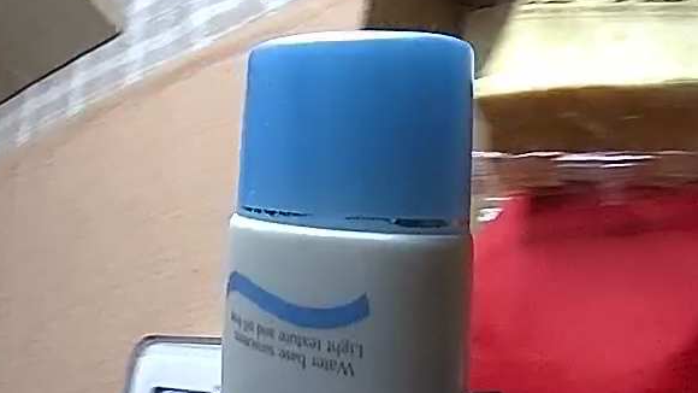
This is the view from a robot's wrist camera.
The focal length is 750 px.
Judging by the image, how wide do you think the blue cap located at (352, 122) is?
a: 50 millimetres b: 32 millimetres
b: 32 millimetres
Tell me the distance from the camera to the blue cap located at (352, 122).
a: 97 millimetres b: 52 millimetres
a: 97 millimetres
